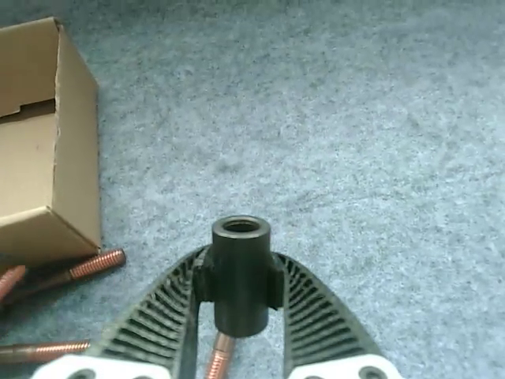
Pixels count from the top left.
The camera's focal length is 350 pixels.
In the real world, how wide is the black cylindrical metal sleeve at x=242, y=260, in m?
0.017m
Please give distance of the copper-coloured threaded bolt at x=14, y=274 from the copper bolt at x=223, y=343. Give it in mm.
104mm
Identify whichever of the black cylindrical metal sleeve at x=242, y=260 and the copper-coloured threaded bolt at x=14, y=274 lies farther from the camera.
the copper-coloured threaded bolt
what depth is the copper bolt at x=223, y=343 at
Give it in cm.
16.8cm
